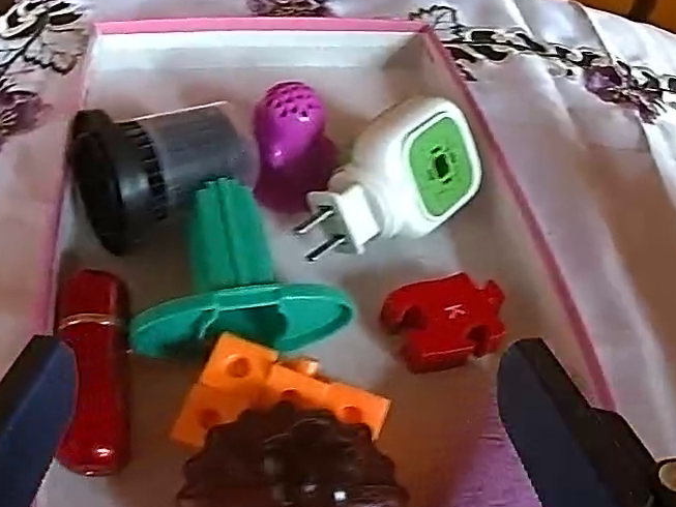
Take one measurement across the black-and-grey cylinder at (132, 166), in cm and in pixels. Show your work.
Actual span: about 7.0 cm
Edge pixels: (77, 198), (227, 113)
Apparent span = sqrt((227 - 77)^2 + (198 - 113)^2) = 172 px
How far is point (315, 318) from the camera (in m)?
0.218
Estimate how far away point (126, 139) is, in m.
0.230
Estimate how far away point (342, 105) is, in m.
0.334
